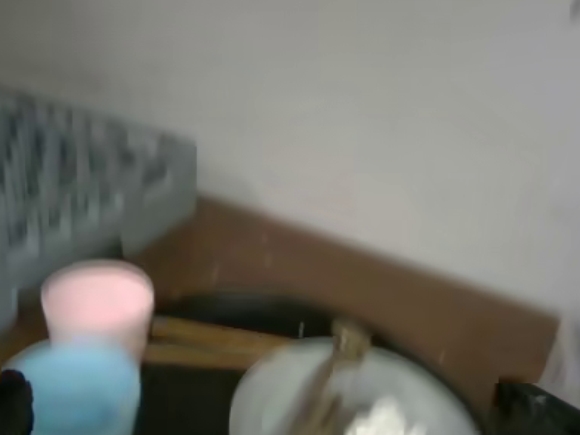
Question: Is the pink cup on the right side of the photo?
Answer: No, it's on the left.

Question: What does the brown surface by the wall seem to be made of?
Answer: Wood

Question: Pick the farther one: the point at (315, 380) or the point at (231, 277).
Answer: point at (231, 277)

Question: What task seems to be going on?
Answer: The gripper seems to be handling items around a plate and cups on a table.

Question: How far would I have to move to get from the plate at (358, 416) to the point at (68, 233) in a straight line in centimetres? Leave out the unit.
Answer: 32.3

Question: Range to the point at (11, 255) in centimetres? Leave out the unit.
Answer: 40.9

